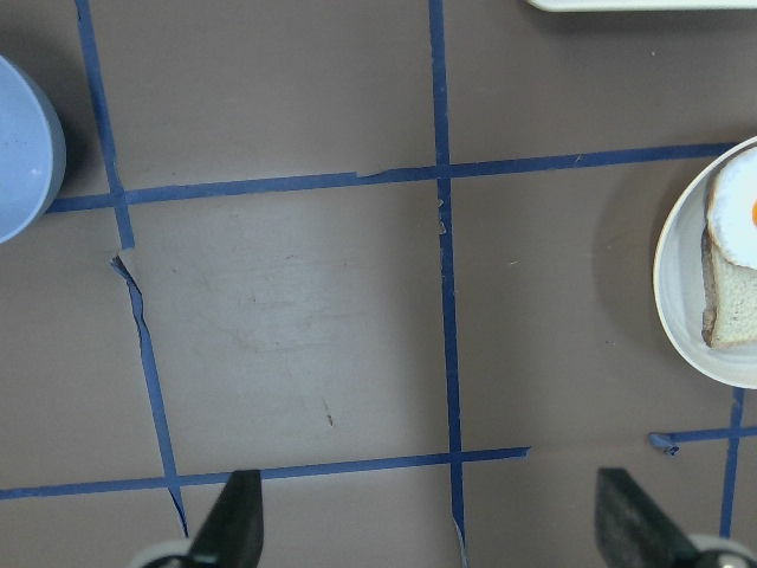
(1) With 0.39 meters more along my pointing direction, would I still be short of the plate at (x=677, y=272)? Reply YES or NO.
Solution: NO
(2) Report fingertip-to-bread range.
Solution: Distance from the fingertips to the bread: 0.365 meters.
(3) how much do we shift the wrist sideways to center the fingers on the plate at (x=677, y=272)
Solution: Lining my fingers up with the plate at (x=677, y=272) takes a sideways move of 0.213 meters to the right.
